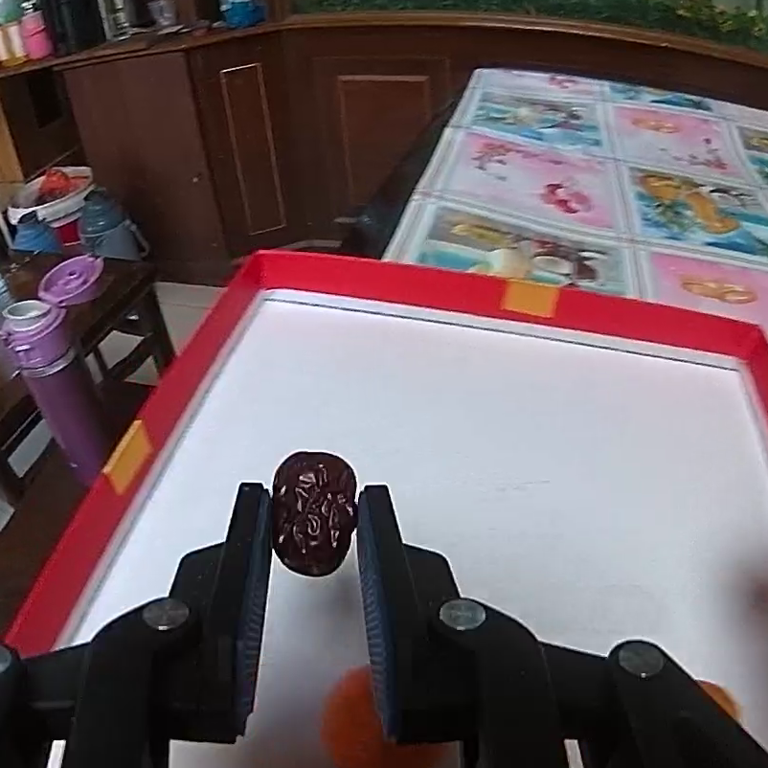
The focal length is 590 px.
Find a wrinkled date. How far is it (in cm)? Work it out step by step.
Location: (311, 485)
Opposite edges: (314, 453), (314, 576)
Apparent size = 576 - 453 = 123 px
Physical size ~ 2.6 cm
Depth = focal length * physical size / apparent size = 590 * 2.6 / 123 = 12.5 cm
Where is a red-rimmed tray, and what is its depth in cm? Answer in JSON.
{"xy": [615, 471], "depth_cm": 20.6}
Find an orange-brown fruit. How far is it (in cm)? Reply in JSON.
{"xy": [354, 739], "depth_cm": 11.9}
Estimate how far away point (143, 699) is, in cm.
6.2
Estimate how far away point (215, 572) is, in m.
0.092
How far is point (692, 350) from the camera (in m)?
0.248
